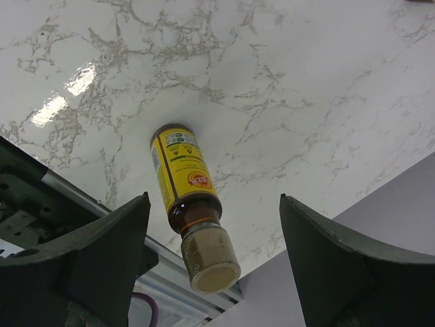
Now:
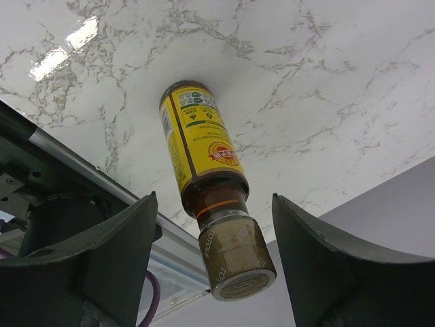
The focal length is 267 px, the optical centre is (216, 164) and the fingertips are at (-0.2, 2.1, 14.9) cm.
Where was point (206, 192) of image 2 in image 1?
[186, 209]
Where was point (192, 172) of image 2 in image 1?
[175, 195]
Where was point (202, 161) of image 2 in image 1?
[182, 186]
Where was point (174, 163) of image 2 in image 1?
[162, 190]
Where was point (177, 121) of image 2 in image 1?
[164, 157]
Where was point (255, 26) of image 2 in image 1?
[224, 78]
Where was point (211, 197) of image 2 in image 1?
[190, 214]
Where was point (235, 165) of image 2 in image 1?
[209, 188]
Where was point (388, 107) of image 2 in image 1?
[348, 134]
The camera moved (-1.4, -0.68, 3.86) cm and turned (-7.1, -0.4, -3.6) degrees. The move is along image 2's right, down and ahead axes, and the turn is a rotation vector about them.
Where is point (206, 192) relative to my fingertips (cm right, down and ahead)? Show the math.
In image 1: (186, 209)
Lens distortion: small
Corrected for the turn = (186, 209) rotated by (7.1, 0.4, 3.6) degrees = (187, 174)
Shift in x = 187 - 206 = -19 px
Pixels from centre = 187 - 216 = -29 px
Depth = (focal length * move right - pixels from centre * move ahead) / shift = (267 * (-1.4) - (-29) * 3.86) / (-19) = (-373.8 - (-111.94)) / (-19) = -261.86 / (-19) = 13.8 cm
Right of the camera = (x - centre x) * depth / focal length = (206 - 216) * 13.8 / 267 = -0.5 cm
Down from the camera = (y - centre y) * depth / focal length = (192 - 164) * 13.8 / 267 = 1.4 cm
From the fingertips = (right, down, depth) - fingertips = (-0.5, 1.4, 13.8) - (-0.2, 2.1, 14.9) = (-0.3, -0.7, -1.1) cm
Between the fingers? maybe
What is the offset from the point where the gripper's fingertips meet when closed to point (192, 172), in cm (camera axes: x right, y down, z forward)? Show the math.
In image 1: (175, 195)
Lens distortion: small
Corrected for the turn = (175, 195) rotated by (7.1, 0.4, 3.6) degrees = (176, 159)
Shift in x = 176 - 192 = -16 px
Pixels from centre = 176 - 216 = -40 px
Depth = (focal length * move right - pixels from centre * move ahead) / shift = (267 * (-1.4) - (-40) * 3.86) / (-16) = (-373.8 - (-154.4)) / (-16) = -219.4 / (-16) = 13.7 cm
Right of the camera = (x - centre x) * depth / focal length = (192 - 216) * 13.7 / 267 = -1.2 cm
Down from the camera = (y - centre y) * depth / focal length = (172 - 164) * 13.7 / 267 = 0.4 cm
From the fingertips = (right, down, depth) - fingertips = (-1.2, 0.4, 13.7) - (-0.2, 2.1, 14.9) = (-1.0, -1.7, -1.2) cm
Between the fingers? no
